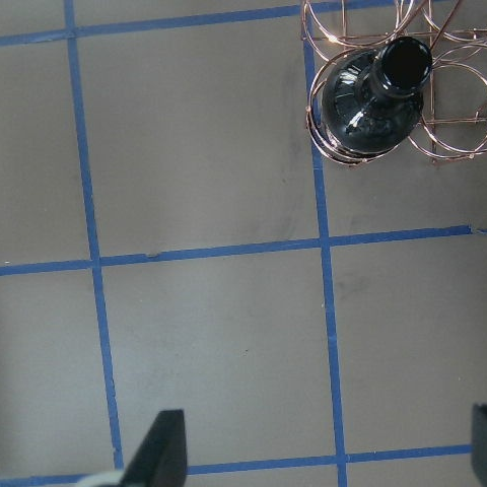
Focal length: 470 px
How much lateral travel brings the tool tip in line with the basket at (451, 113)?
(a) left 15.2 cm
(b) right 15.2 cm
Answer: b
Is the basket at (451, 113) higher or lower than the gripper's aim point in the wrist camera, and by what distance?
(a) up 16.2 cm
(b) down 16.2 cm
Answer: a
Question for the scene: gripper goes 20 cm ahead in its facing direction — is the basket at (451, 113) still beyond it?
(a) No
(b) Yes
Answer: b
